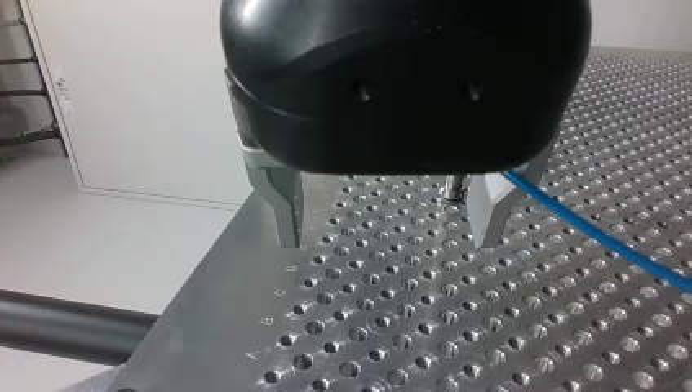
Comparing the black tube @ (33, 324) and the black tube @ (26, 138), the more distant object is the black tube @ (26, 138).
